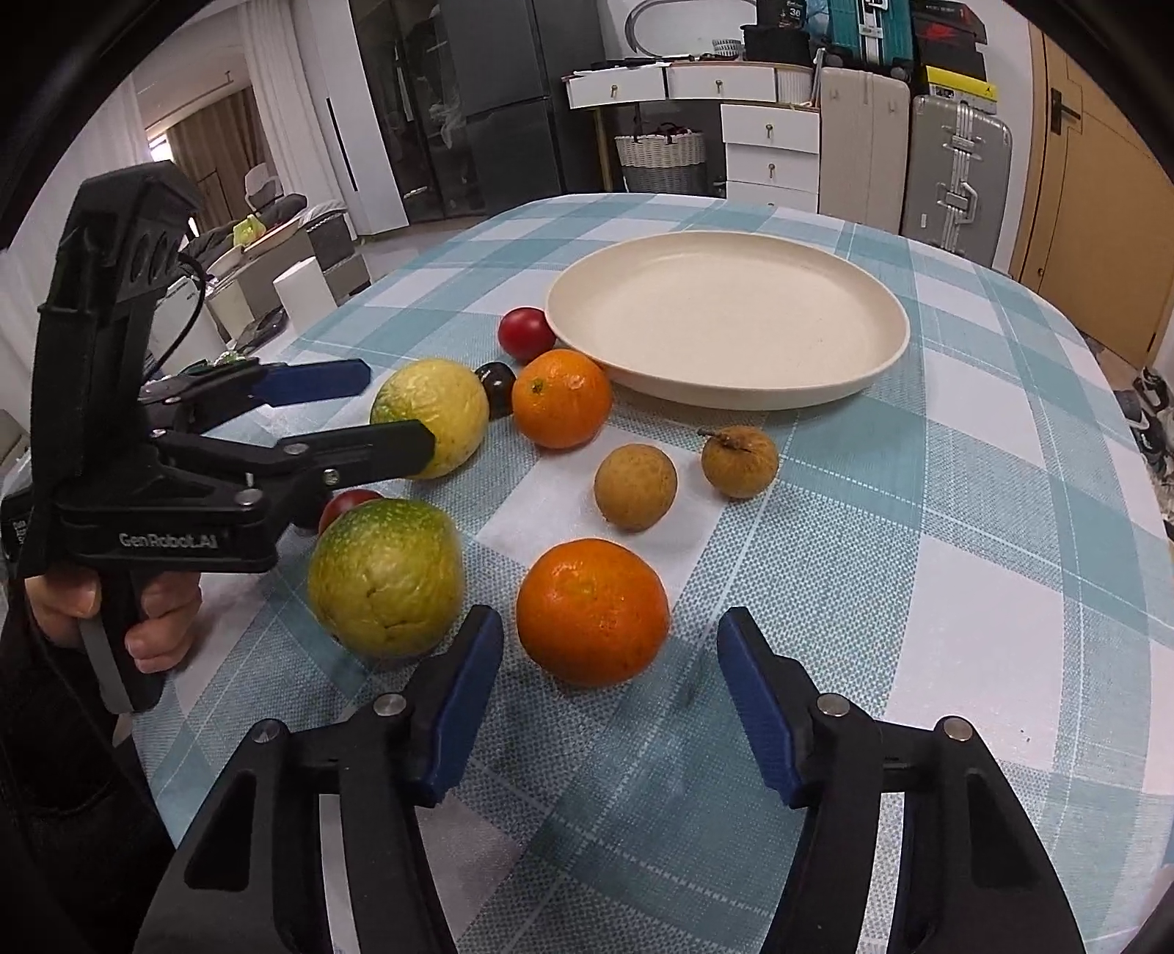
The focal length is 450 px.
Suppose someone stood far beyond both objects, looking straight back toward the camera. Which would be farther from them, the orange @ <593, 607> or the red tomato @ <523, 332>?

the orange

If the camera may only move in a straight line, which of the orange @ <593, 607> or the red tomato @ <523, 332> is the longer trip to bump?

the red tomato

